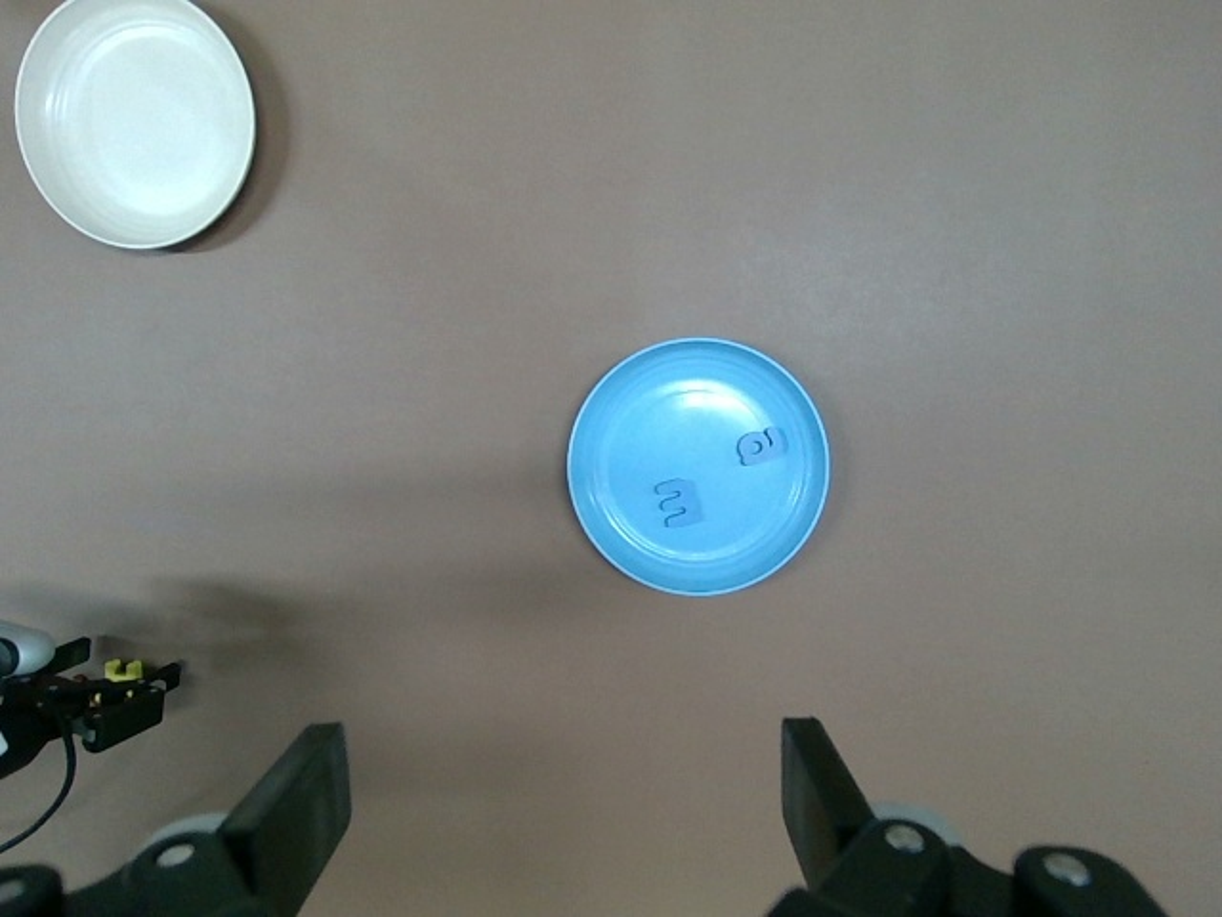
Give your best guess for how wide the blue plate at x=697, y=447 is. (Unit: centimeters) Leave out the unit.
Answer:
19.8
